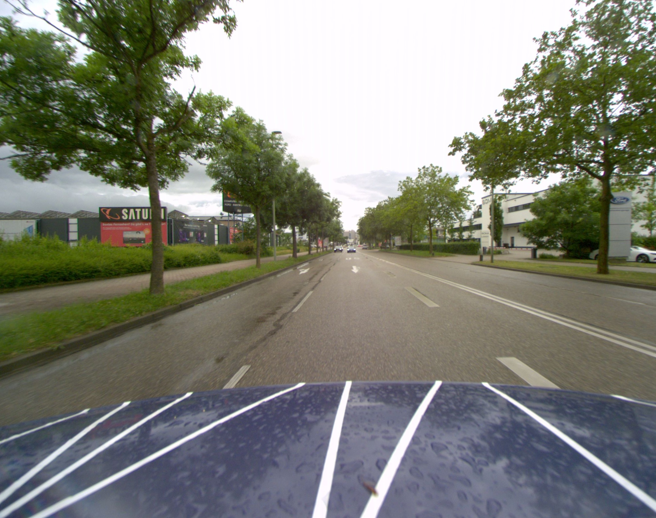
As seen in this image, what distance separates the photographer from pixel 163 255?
1743cm

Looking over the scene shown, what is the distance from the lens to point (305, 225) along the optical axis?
29697mm

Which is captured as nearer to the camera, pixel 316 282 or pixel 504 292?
pixel 504 292

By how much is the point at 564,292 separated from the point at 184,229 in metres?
37.4

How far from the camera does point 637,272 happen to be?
39.7 ft

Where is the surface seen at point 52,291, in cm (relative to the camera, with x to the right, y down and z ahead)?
(-993, 115, 1060)

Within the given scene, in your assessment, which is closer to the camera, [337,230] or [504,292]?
[504,292]

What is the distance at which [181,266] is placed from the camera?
18.6m

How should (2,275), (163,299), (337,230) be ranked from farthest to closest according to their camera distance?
(337,230) > (2,275) > (163,299)

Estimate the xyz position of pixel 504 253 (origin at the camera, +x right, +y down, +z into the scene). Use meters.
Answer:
(22.03, -0.63, 31.23)

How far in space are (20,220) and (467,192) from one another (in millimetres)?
54293

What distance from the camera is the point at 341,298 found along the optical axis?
8456 millimetres

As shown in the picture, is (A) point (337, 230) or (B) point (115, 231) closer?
(B) point (115, 231)

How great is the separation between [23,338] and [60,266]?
28.1ft

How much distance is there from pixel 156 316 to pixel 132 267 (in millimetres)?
9660

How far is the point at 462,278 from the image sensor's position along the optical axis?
39.5 ft

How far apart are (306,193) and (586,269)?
21.8 metres

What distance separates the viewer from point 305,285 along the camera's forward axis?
39.8 feet

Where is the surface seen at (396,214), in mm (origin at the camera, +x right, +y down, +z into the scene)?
(11070, -6976, 41096)

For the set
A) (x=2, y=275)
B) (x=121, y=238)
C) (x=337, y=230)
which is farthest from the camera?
(x=337, y=230)

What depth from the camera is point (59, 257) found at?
1222cm

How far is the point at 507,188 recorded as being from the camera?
14885 mm

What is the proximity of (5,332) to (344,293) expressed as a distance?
291 inches
